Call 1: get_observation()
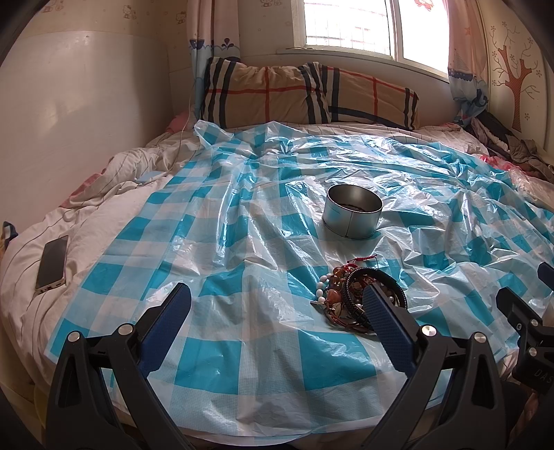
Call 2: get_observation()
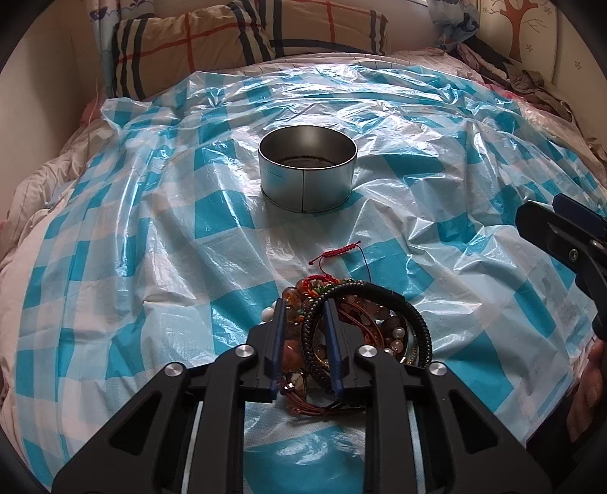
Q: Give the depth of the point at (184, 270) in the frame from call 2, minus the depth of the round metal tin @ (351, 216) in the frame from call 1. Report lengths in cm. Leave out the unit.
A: -12.8
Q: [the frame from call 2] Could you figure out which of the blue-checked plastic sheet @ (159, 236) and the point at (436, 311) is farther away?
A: blue-checked plastic sheet @ (159, 236)
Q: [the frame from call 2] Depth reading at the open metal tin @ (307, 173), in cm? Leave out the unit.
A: 18.9
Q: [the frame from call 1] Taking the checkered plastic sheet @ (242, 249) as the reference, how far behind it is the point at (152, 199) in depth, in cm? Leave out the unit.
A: 9.4
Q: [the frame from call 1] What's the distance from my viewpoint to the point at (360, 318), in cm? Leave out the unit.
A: 17.9
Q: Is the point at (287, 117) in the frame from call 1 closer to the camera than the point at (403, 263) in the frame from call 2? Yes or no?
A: No.
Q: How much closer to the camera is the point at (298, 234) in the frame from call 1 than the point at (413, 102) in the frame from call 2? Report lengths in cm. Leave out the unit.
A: 6.3
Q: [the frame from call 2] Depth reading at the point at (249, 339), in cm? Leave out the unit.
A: 8.6
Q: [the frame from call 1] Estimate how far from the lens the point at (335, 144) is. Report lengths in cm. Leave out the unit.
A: 73.9
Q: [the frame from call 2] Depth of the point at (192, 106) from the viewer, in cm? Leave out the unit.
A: 48.6
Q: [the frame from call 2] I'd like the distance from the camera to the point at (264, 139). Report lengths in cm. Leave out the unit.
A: 22.3
